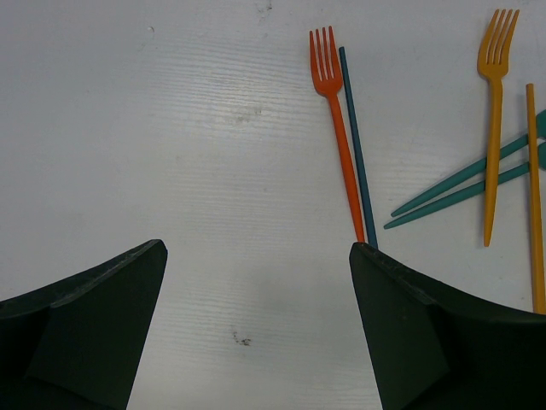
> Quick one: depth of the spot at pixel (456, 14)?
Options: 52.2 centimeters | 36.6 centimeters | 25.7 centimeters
25.7 centimeters
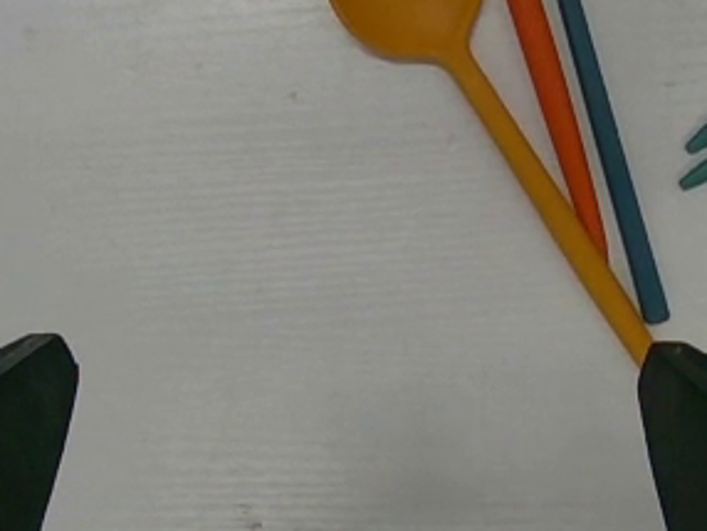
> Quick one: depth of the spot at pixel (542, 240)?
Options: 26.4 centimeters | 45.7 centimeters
26.4 centimeters
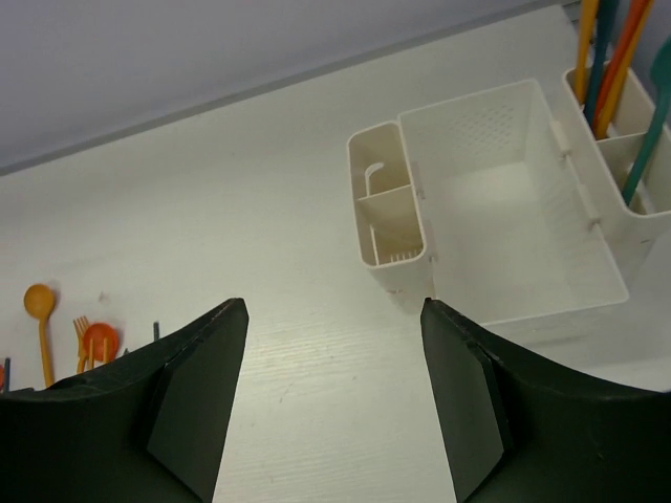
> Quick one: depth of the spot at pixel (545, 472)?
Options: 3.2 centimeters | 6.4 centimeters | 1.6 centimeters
6.4 centimeters
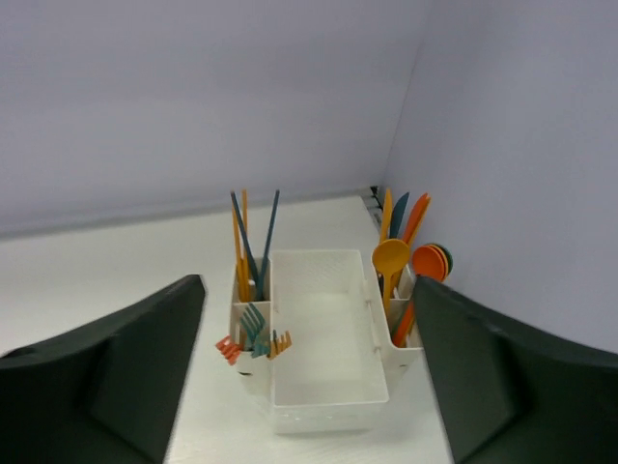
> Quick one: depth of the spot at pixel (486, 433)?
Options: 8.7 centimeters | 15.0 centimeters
8.7 centimeters
